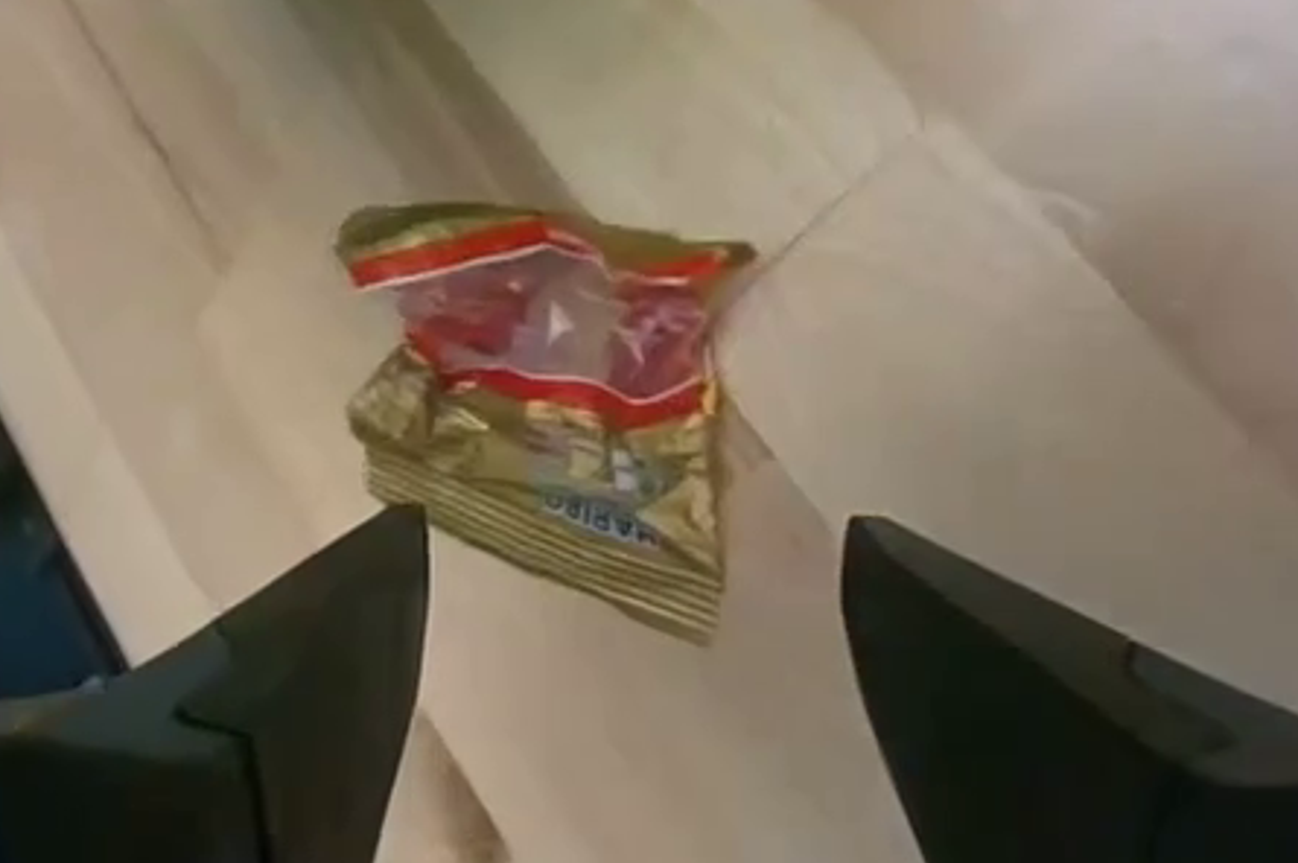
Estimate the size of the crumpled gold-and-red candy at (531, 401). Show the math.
Physical size: about 6.1 cm
Edge pixels: (517, 565), (548, 213)
Size in the image = sqrt((548 - 517)^2 + (565 - 213)^2) = 353 px
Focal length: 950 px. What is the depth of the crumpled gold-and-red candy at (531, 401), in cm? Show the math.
Distance = focal length * physical size / size in the image = 950 * 6.1 / 353 = 16.4 cm
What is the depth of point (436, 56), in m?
0.158
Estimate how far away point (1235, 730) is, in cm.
6.1
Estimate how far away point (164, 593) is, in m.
0.232
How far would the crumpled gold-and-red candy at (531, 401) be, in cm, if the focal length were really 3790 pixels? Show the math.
Distance = focal length * physical size / size in the image = 3790 * 6.1 / 353 = 65.5 cm
